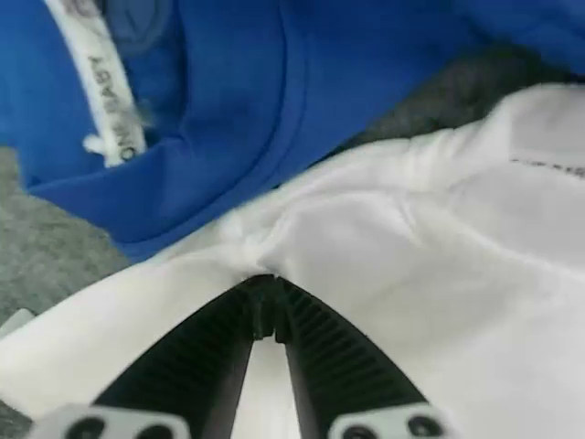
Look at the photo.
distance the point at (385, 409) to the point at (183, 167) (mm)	66
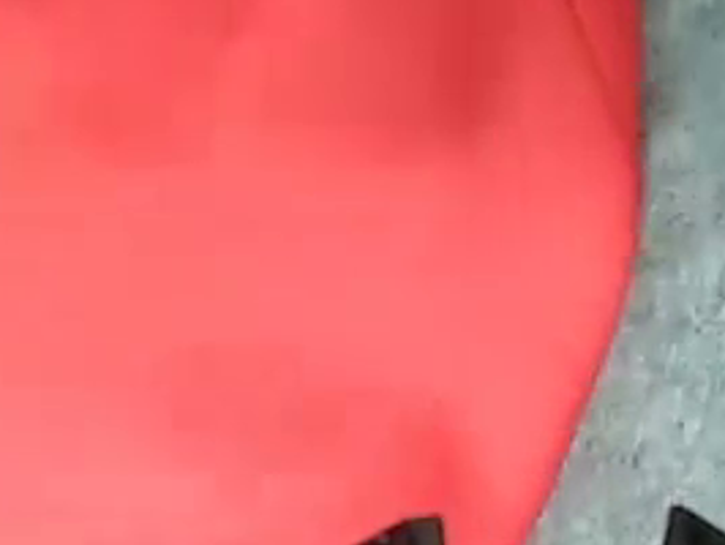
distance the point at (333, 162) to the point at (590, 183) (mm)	33
